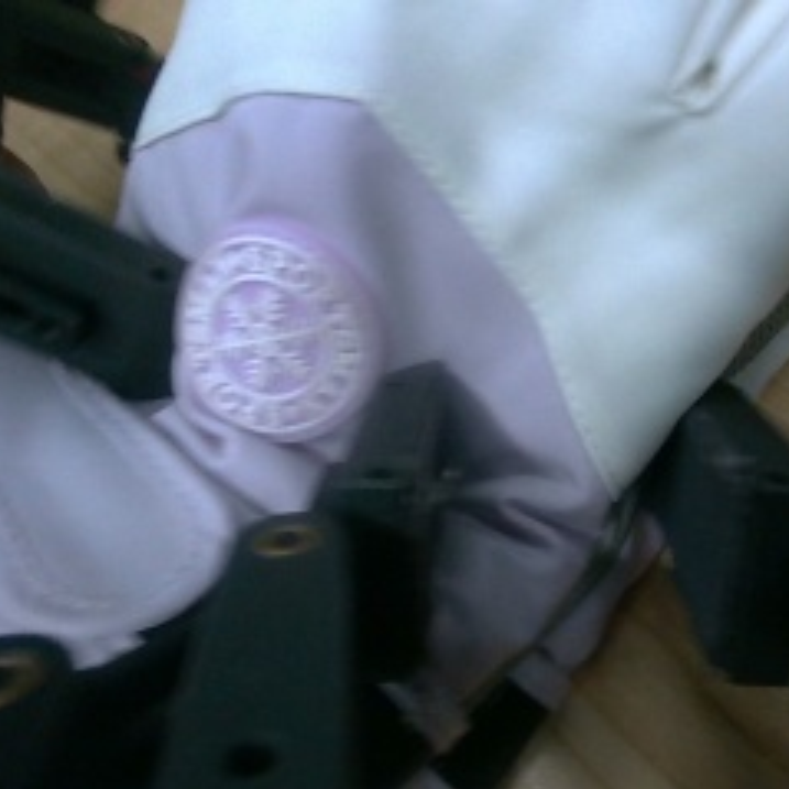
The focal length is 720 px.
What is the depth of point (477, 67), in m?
0.087
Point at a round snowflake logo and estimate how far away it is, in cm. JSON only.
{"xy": [275, 328], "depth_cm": 9.5}
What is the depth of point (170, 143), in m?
0.097
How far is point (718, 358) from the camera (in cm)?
8.8
